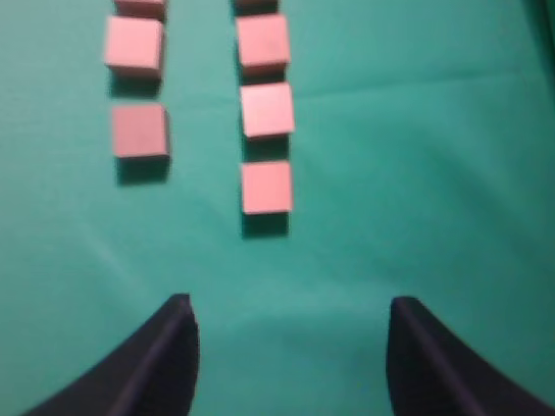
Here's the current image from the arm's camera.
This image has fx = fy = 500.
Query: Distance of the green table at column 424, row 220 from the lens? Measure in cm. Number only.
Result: 33.5
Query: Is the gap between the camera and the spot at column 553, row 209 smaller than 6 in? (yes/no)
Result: no
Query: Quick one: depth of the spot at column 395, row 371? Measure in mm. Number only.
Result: 111
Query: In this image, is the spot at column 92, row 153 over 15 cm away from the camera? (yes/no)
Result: yes
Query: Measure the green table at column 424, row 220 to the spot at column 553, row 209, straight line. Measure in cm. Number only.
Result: 9.1
